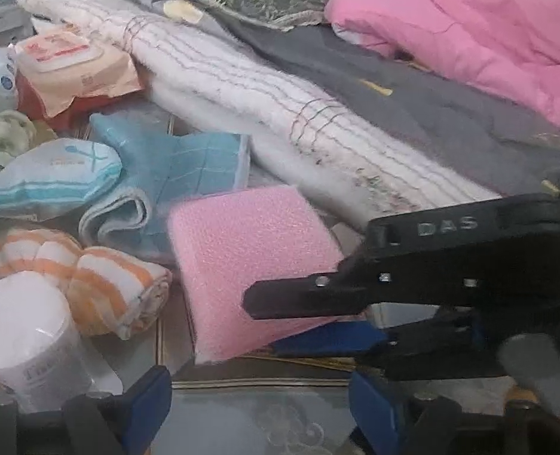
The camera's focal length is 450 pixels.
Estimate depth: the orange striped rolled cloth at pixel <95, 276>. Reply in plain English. The z-distance from the camera to the orange striped rolled cloth at pixel <95, 276> is 19.9cm.
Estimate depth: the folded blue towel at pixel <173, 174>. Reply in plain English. The z-distance from the camera to the folded blue towel at pixel <173, 174> is 32.0cm.
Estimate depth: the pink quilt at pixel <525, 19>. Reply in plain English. The z-distance from the camera to the pink quilt at pixel <525, 19> is 52.6cm.
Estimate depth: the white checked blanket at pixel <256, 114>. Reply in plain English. The z-distance from the camera to the white checked blanket at pixel <256, 114> is 35.3cm.
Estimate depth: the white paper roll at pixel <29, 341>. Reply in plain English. The z-distance from the camera to the white paper roll at pixel <29, 341> is 14.9cm.
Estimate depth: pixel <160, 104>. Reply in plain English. The z-distance from the camera to pixel <160, 104> is 41.6cm.
